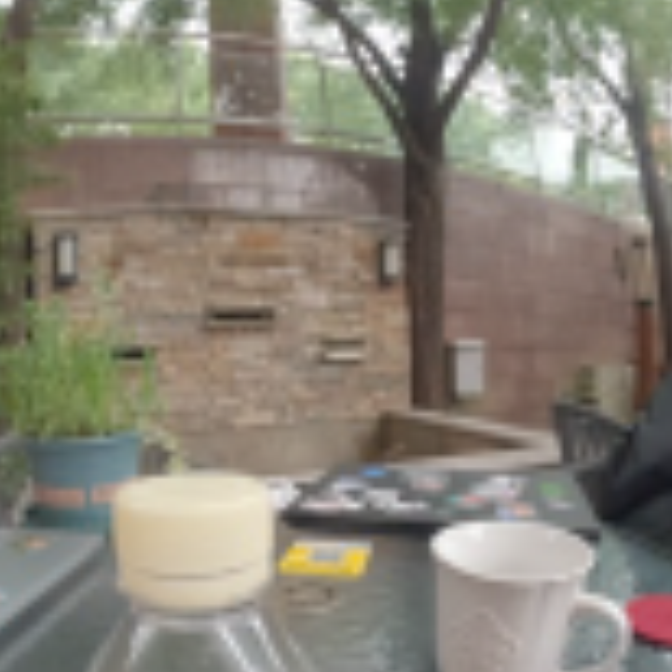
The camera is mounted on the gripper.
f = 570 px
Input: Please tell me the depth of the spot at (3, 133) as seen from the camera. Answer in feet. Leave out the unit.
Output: 8.1
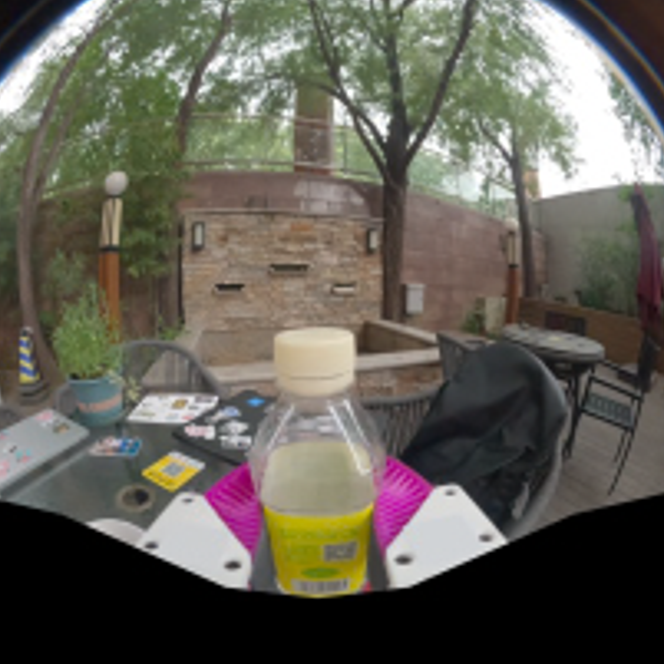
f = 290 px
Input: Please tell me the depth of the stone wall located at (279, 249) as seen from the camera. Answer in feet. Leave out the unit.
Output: 10.7
